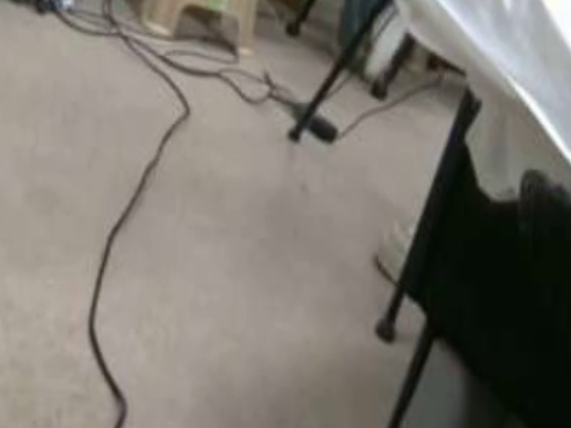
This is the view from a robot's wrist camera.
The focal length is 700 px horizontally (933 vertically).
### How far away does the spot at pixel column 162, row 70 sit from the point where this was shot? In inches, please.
From the lens, the spot at pixel column 162, row 70 is about 69.8in away.

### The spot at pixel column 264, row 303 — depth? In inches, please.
The camera sees the spot at pixel column 264, row 303 at a depth of 42.2in.

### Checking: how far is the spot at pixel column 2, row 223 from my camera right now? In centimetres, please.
The estimated depth of the spot at pixel column 2, row 223 from the camera is 95.5cm.

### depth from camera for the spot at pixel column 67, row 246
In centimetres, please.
Along the camera's viewing axis, the spot at pixel column 67, row 246 is 97.6cm out.

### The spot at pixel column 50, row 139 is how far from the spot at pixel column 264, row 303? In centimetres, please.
The distance of the spot at pixel column 264, row 303 from the spot at pixel column 50, row 139 is about 46.7cm.

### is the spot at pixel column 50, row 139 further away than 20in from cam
yes

